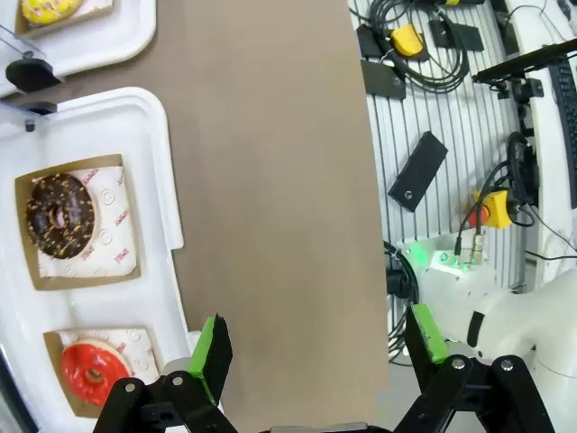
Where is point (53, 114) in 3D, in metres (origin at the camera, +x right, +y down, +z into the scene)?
(-0.258, -0.117, 0.282)

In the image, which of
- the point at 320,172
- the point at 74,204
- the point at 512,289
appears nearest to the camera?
the point at 74,204

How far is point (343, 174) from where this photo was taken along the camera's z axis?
39.4 centimetres

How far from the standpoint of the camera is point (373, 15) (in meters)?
0.519

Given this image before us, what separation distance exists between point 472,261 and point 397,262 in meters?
0.152

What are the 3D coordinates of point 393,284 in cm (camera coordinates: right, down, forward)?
(19.0, 11.5, 55.9)

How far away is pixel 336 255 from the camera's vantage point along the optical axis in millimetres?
402

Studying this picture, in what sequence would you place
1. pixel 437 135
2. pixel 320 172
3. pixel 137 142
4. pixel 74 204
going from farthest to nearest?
pixel 437 135, pixel 320 172, pixel 137 142, pixel 74 204

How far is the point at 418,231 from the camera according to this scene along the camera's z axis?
0.593 m

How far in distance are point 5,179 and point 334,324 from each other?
462 mm

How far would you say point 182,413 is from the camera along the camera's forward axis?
0.264 feet

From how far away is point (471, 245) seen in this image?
574 mm

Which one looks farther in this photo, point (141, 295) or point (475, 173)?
point (475, 173)

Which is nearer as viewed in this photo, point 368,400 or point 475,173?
point 368,400

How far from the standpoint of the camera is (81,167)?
30.5 centimetres

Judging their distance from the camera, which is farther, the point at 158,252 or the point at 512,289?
the point at 512,289

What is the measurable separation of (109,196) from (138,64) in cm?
15.7

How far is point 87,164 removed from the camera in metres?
0.303

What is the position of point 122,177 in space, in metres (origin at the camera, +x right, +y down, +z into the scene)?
(-0.182, -0.047, 0.327)

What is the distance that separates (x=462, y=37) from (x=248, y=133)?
0.569 meters

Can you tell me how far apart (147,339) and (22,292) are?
0.181m

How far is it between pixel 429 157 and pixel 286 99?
336 mm

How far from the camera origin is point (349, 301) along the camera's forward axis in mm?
412
